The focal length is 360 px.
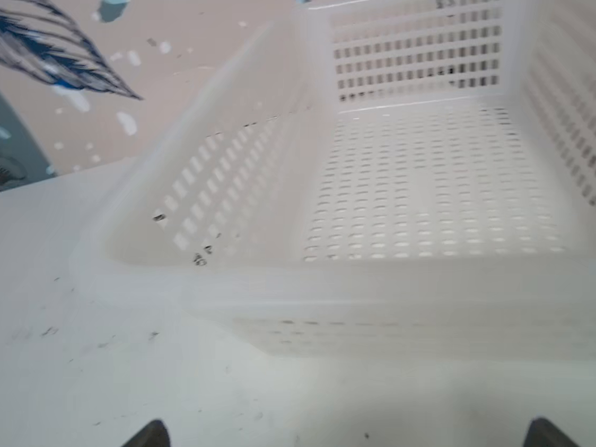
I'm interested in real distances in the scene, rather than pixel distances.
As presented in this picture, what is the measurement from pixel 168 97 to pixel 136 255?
37.9 centimetres

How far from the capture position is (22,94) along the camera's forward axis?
18.65 inches

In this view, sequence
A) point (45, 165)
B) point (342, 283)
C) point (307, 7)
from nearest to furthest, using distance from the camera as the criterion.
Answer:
point (342, 283)
point (307, 7)
point (45, 165)

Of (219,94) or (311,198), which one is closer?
(219,94)

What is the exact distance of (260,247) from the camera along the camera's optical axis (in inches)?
9.58

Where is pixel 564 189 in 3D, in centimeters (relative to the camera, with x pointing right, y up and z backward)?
(18.7, 2.2, -22.5)

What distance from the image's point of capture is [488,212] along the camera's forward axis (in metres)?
0.239

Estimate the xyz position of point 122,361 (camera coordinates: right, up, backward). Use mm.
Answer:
(-106, -80, -237)

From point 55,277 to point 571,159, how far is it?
405 mm

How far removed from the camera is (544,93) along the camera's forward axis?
0.271 metres

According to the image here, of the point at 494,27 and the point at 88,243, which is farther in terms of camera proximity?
the point at 494,27

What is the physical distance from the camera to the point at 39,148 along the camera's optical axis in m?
0.507

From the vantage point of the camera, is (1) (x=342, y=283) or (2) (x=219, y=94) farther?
(2) (x=219, y=94)

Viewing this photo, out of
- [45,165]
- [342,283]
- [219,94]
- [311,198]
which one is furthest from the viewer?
[45,165]

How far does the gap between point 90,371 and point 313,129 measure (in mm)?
256

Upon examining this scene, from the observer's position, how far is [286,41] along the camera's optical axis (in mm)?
334

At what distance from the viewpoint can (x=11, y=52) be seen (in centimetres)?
45.1

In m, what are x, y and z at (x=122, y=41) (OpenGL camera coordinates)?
(-0.196, 0.195, -0.448)

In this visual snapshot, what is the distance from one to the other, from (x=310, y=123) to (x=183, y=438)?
10.48 inches

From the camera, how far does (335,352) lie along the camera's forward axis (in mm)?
188

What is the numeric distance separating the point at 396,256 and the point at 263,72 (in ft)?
0.552

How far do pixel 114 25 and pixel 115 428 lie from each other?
0.403 m

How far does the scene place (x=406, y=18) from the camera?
0.331 m
